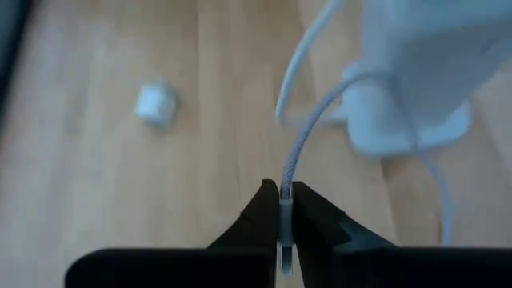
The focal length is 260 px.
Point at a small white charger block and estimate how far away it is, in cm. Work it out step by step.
Position in the image: (157, 102)
Endpoints: (138, 99), (175, 109)
Span in pixels = √((175 − 138)² + (109 − 99)²) = 38 px
Actual span ≈ 4.0 cm
Distance from the camera = focal length × actual span ÷ span in pixels = 260 × 4.0 ÷ 38 = 27.4 cm
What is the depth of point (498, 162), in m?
0.201
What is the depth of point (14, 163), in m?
0.356
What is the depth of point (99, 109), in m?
0.342
